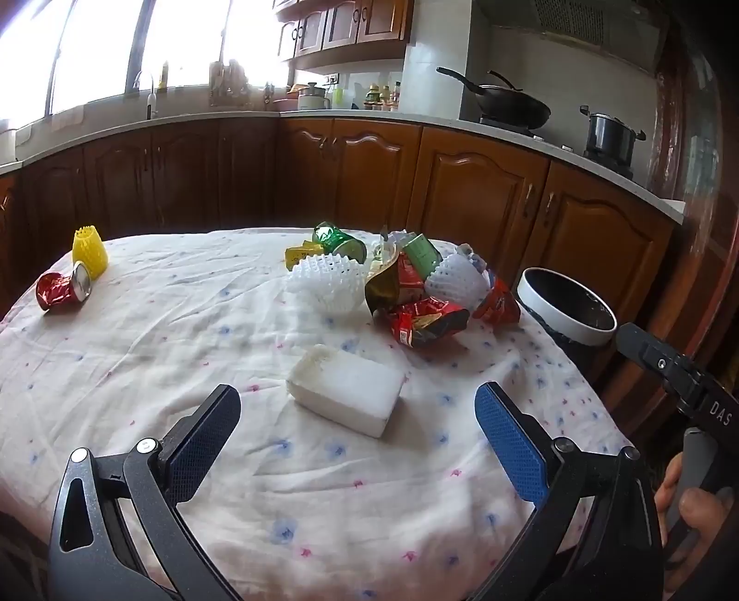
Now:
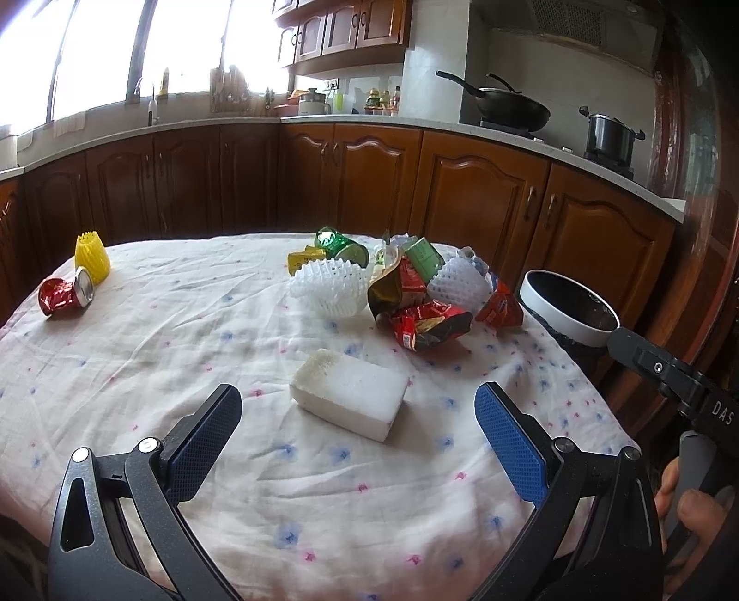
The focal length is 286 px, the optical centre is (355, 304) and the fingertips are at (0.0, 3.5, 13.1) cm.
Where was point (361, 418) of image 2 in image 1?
[357, 414]
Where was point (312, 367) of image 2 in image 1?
[308, 363]
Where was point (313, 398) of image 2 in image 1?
[309, 394]
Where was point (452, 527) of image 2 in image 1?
[448, 524]
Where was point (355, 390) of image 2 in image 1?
[351, 386]
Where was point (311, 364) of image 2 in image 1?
[307, 360]
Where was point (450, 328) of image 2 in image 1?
[447, 325]
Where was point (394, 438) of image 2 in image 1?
[390, 435]
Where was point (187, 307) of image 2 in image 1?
[184, 301]
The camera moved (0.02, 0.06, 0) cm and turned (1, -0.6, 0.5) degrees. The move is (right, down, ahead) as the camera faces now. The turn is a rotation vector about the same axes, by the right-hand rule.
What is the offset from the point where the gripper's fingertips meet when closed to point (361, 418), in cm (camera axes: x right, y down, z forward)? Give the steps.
In image 1: (357, 414)
Lens distortion: small
Without the rotation = (357, 414) rotated by (-1, 0.6, -0.5) degrees = (361, 420)
Disparity in y = 420 − 418 = 2 px, too small to triangulate
Depth ≈ 18.2 cm
Right of the camera ≈ 0.4 cm
Down from the camera ≈ 7.7 cm
Offset = (right, down, depth) − fingertips = (0.4, 7.7, 18.2) − (0.0, 3.5, 13.1) = (0.4, 4.2, 5.1) cm
If I closed now, would that point be between the fingertips? no
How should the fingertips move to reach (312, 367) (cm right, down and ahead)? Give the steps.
In image 1: (308, 363)
Lens distortion: small
Without the rotation = (308, 363) rotated by (-1, 0.6, -0.5) degrees = (311, 369)
Disparity in y = 369 − 367 = 2 px, too small to triangulate
Depth ≈ 21.0 cm
Right of the camera ≈ -3.3 cm
Down from the camera ≈ 4.8 cm
Offset = (right, down, depth) − fingertips = (-3.3, 4.8, 21.0) − (0.0, 3.5, 13.1) = (-3.3, 1.3, 7.9) cm
If I closed now, would that point be between the fingertips? no
